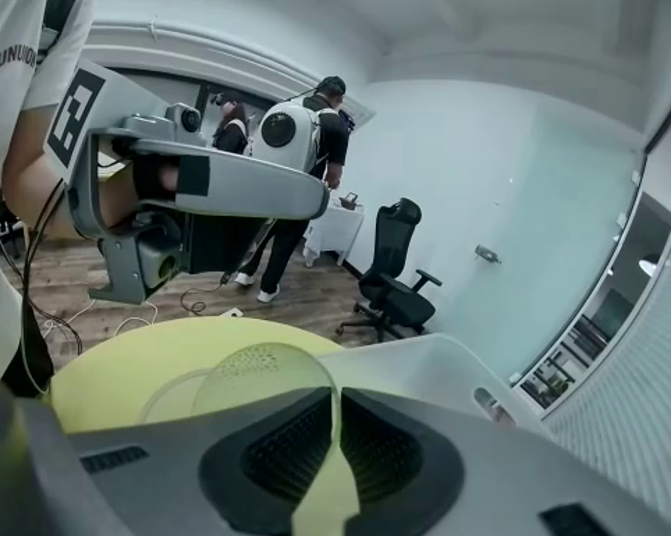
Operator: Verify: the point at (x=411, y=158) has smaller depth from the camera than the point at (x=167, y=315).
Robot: No.
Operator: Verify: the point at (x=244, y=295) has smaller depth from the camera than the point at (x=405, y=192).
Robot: Yes.
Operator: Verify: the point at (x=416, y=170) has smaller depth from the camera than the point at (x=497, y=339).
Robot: No.
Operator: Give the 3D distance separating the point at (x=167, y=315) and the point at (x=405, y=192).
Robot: About 2.4 meters.
